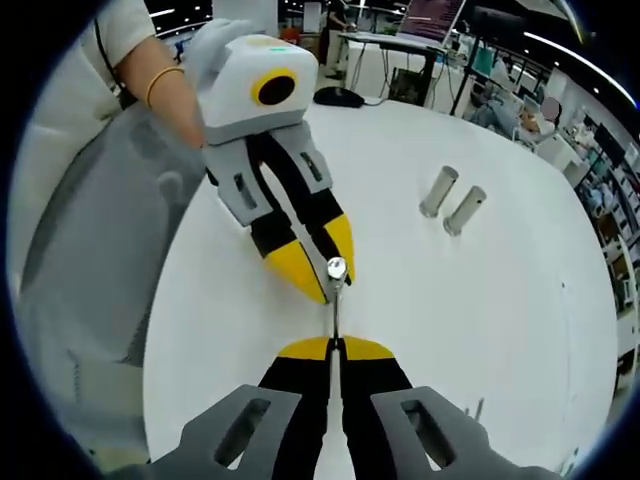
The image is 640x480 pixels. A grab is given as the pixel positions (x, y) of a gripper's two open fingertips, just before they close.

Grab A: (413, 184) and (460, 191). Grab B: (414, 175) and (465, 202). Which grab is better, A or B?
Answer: A

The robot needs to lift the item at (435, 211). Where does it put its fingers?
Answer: [[419, 192], [458, 191]]

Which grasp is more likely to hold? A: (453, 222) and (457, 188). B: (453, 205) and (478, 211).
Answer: B

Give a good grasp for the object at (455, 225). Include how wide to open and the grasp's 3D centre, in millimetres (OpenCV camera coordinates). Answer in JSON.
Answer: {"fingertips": [[462, 195], [471, 228]], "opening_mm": 48, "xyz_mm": [149, -37, 195]}

